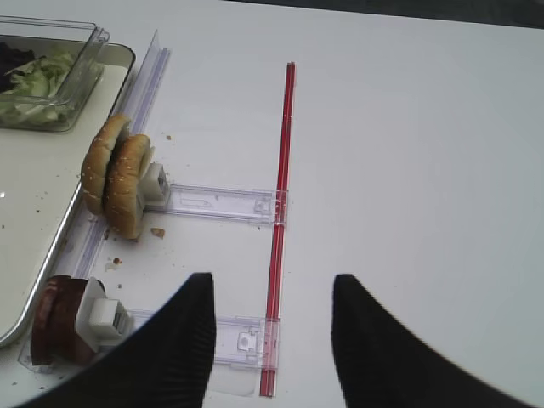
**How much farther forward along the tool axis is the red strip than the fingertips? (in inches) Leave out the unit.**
8.2

